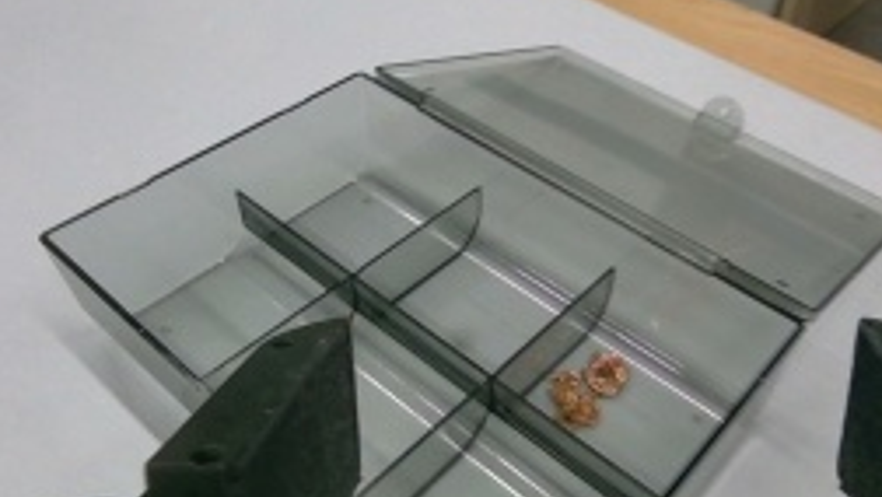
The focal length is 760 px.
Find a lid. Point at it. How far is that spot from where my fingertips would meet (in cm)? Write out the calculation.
Where the fingertips would meet: pixel (597, 362), depth ≈ 11.2 cm
Lid: pixel (736, 204), depth ≈ 30.0 cm
Forward = object depth − fingertip depth = 30.0 − 11.2 = 18.8 cm
Right of the fingertips ≈ 7.0 cm
Down from the fingertips ≈ -5.1 cm
Straight-line distance = √(forward² + right² + down²) = √(18.8² + 7.0² + (-5.1)²) = 20.7 cm
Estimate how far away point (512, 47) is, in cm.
37.4
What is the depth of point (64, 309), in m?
0.25
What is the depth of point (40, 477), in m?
0.21
